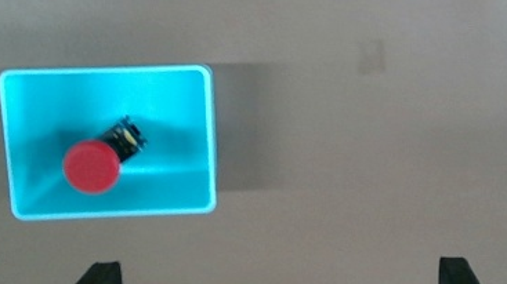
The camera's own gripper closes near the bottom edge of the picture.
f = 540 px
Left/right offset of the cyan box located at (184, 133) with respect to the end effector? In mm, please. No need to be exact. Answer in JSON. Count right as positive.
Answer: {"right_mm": -103}
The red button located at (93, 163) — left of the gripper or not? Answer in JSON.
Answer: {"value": true}
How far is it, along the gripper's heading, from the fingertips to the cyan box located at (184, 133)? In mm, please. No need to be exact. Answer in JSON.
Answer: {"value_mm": 286}
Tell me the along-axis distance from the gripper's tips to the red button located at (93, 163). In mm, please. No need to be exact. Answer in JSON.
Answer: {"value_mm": 204}
